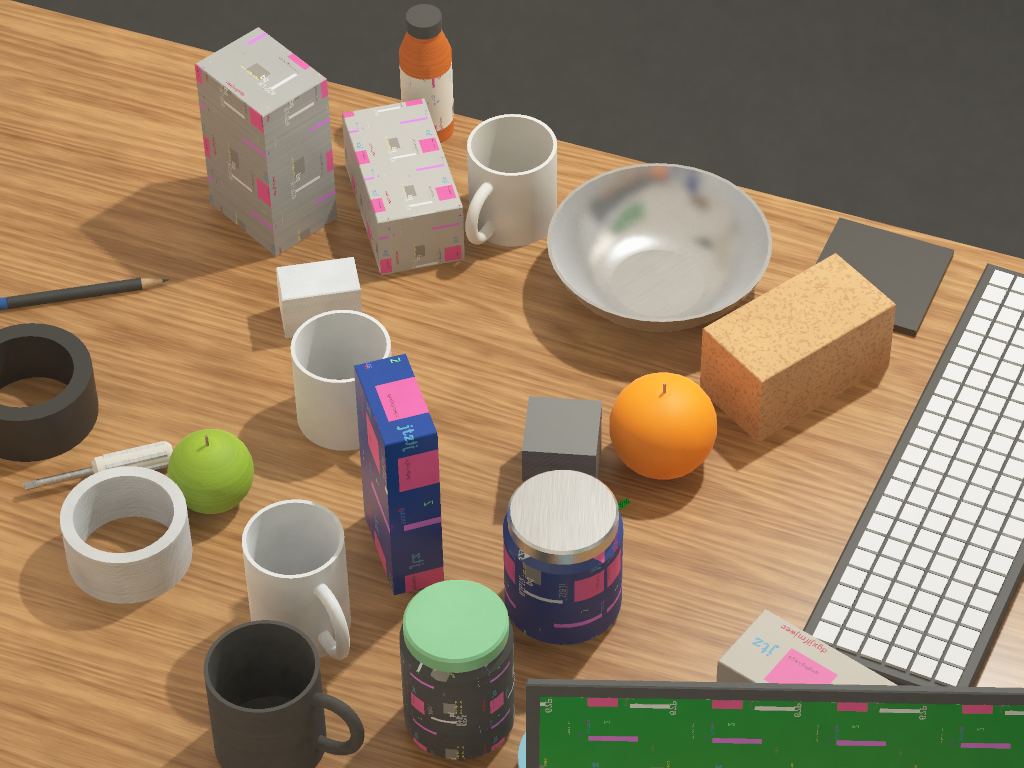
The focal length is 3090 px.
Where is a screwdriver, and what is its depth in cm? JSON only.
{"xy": [122, 458], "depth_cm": 239.0}
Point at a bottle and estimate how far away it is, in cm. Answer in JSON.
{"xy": [428, 67], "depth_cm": 259.0}
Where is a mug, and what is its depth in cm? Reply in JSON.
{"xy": [266, 681], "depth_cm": 223.9}
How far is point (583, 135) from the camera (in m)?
3.56
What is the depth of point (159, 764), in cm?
221.8
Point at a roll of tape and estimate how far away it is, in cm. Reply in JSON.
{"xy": [115, 503], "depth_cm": 236.1}
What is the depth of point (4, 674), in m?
2.27
